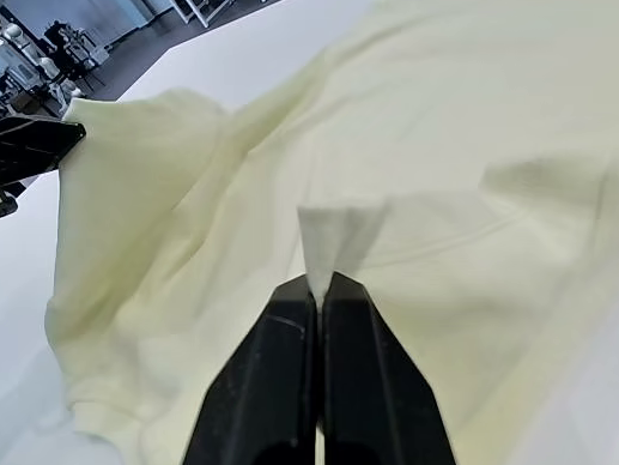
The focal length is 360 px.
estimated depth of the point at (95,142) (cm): 27
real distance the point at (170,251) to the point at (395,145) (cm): 18
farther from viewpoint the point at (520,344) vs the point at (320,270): point at (520,344)
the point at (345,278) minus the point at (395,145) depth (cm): -16
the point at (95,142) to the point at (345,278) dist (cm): 26
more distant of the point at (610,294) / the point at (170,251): point at (170,251)
